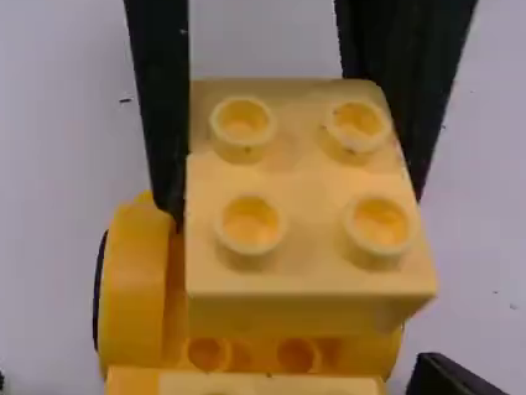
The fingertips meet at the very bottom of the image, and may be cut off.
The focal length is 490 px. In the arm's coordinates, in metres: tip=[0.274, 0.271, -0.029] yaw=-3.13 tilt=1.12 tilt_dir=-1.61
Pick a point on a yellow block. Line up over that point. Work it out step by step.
Yellow block: pixel (302, 169)
Spot straight below the gripper: (208, 383)
Gap right in the image ~ 0.009 m
Gap up in the image ~ 0.016 m
Image right, in the arm's axes = (cos(yaw), sin(yaw)) = (cos(-3.13), sin(-3.13)) = (-1.000, -0.012)
Image up, in the arm's axes = (-sin(yaw), cos(yaw)) = (0.012, -1.000)
Move = gap right * image right + gap up * image up = 0.009 * (-1.000, -0.012) + 0.016 * (0.012, -1.000) = (-0.009, -0.016) m
Goal = tip + move = (0.274, 0.271) + (-0.009, -0.016) = (0.265, 0.255) m
Length of the move = sqrt((-0.009)**2 + (-0.016)**2) = 0.018 m
Lined up before moving (within 0.02 m)? 0.018 < 0.02, so yes
